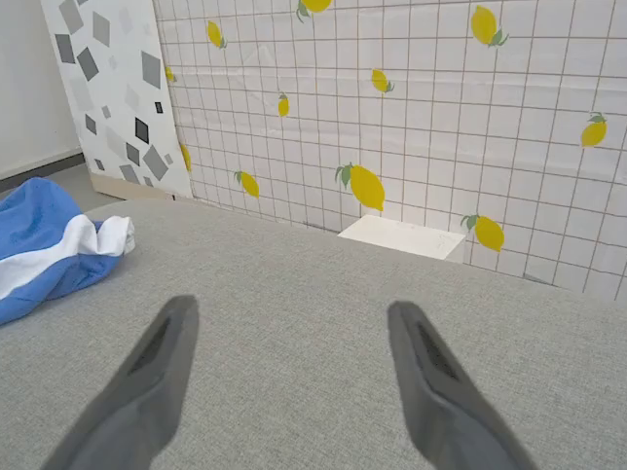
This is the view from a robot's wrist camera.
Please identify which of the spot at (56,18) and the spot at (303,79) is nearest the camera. The spot at (303,79).
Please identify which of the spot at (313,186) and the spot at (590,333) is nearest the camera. The spot at (590,333).
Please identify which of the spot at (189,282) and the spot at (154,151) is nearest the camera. The spot at (189,282).
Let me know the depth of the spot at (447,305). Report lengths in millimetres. 358 millimetres.
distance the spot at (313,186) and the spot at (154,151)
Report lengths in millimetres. 548 millimetres.
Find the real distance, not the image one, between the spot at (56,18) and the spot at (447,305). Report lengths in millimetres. 1478 millimetres.
